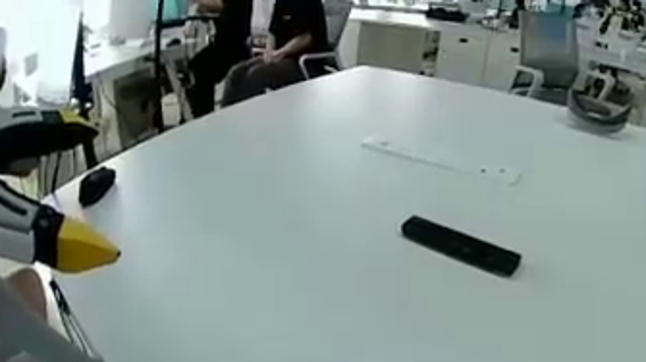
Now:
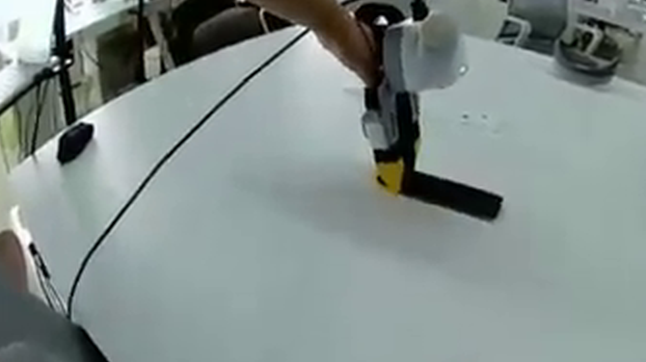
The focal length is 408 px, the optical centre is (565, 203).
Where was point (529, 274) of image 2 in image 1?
[551, 325]
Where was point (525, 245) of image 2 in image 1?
[546, 296]
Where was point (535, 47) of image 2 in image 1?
[548, 97]
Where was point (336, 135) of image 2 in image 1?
[356, 188]
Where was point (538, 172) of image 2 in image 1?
[557, 224]
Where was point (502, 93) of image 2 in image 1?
[518, 145]
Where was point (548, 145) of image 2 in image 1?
[566, 196]
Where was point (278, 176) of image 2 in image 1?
[302, 230]
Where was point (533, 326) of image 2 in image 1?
out of view
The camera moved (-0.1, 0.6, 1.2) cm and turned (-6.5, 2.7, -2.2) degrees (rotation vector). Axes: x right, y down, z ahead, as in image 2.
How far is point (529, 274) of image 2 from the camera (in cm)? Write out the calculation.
Same point in image 1: (551, 325)
Lens distortion: small
Corrected for the turn = (551, 325) rotated by (6.5, -2.7, 2.2) degrees = (529, 275)
Parallax in y = 275 - 274 = 1 px, too small to triangulate
Depth: about 39.3 cm
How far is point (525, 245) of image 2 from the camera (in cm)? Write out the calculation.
Same point in image 1: (546, 296)
Lens distortion: small
Corrected for the turn = (546, 296) rotated by (6.5, -2.7, 2.2) degrees = (525, 247)
Parallax in y = 247 - 245 = 2 px, too small to triangulate
Depth: about 42.8 cm
